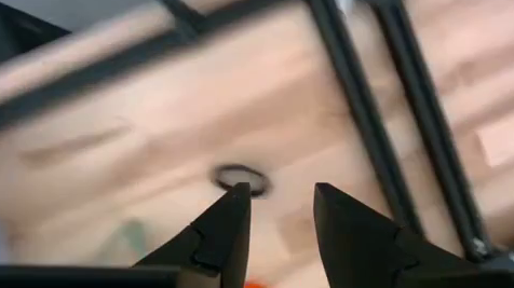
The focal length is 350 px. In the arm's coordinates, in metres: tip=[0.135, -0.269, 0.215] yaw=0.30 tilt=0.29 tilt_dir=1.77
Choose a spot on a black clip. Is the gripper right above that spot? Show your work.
Black clip: at (190, 19)
Going straight down, the gripper lands at: (254, 137)
Offset right in the image ~ -0.058 m
Offset up in the image ~ 0.109 m
Image right, in the arm's axes = (cos(yaw), sin(yaw)) = (cos(0.30), sin(0.30)) = (0.955, 0.296)
Image up, in the arm's axes = (-sin(yaw), cos(yaw)) = (-0.296, 0.955)
Move = offset right * image right + offset up * image up = -0.058 * (0.955, 0.296) + 0.109 * (-0.296, 0.955) = (-0.088, 0.087) m
Target = tip + move = (0.135, -0.269) + (-0.088, 0.087) = (0.047, -0.182) m
Length of the move = sqrt((-0.088)**2 + 0.087**2) = 0.124 m
Lined up (within 0.02 m)? 0.124 >= 0.02, so no
